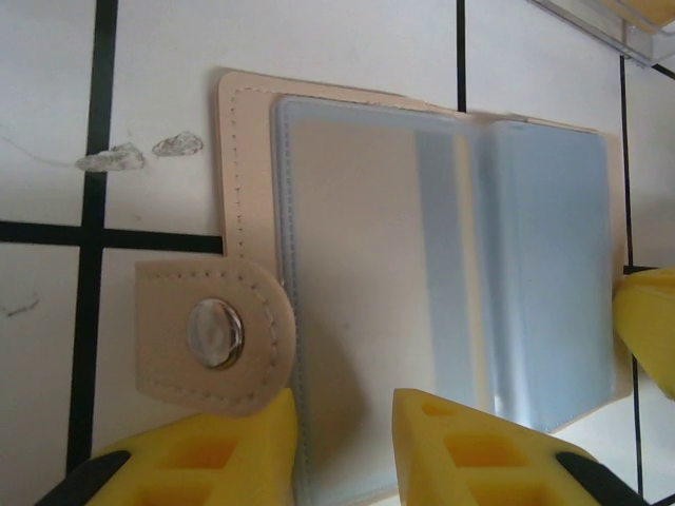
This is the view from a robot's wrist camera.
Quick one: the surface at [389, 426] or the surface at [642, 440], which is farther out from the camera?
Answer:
The surface at [642, 440].
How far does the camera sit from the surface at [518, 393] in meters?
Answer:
About 0.124 metres.
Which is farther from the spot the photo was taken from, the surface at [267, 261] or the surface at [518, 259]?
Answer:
The surface at [518, 259].
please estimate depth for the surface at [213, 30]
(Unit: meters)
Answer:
About 0.094 metres.
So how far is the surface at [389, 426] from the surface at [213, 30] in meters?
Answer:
About 0.103 metres.
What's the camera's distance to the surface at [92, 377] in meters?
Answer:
About 0.079 metres.
